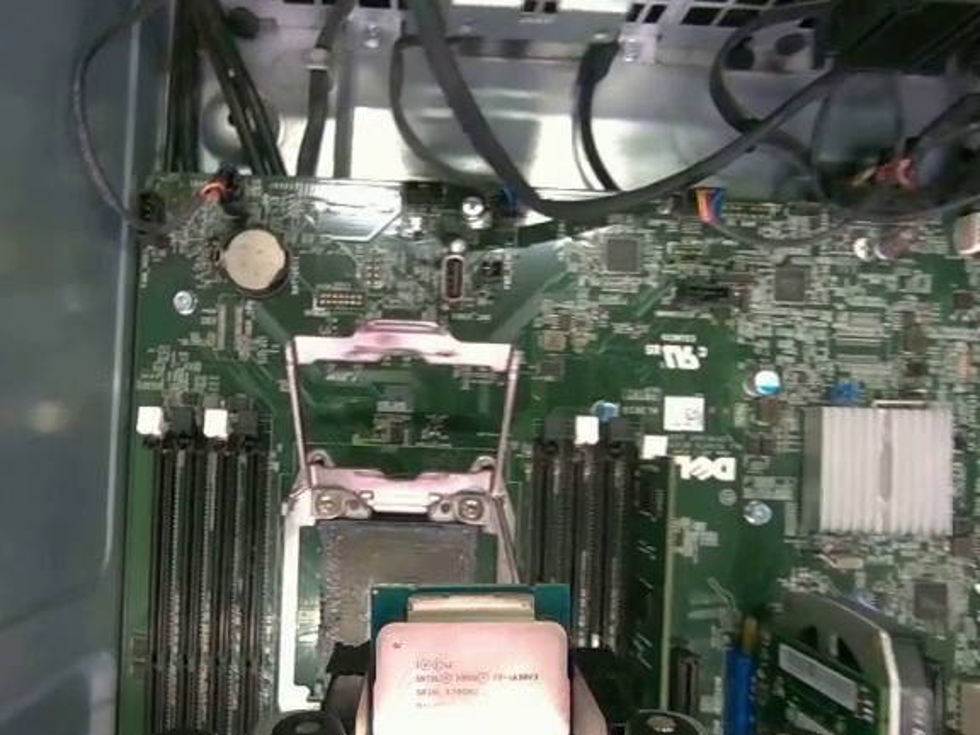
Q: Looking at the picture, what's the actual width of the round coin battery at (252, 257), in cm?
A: About 2.1 cm
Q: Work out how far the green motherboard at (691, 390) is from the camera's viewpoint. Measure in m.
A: About 0.231 m
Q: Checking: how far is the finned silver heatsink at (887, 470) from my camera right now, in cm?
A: About 22.2 cm
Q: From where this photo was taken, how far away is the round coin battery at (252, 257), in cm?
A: About 22.3 cm
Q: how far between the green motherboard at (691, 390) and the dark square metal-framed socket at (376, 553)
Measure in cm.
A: About 12.1 cm
